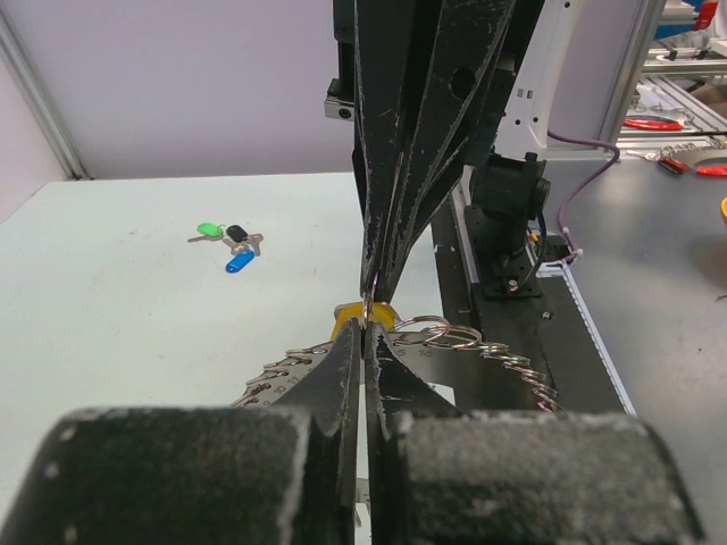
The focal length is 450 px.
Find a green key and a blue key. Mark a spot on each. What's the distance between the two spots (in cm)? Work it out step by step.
Green key: pixel (208, 229), depth ≈ 68.4 cm
Blue key: pixel (241, 260), depth ≈ 62.3 cm
Gap in the image plane ≈ 8.5 cm
Depth gap = 68.4 - 62.3 = 6.1 cm
Straight-line distance = sqrt(gap in the image plane^2 + depth gap^2) = sqrt(8.5^2 + 6.1^2) = 10.5 cm
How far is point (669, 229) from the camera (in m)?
0.638
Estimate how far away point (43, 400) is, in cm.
46.5
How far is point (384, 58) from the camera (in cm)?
14.1
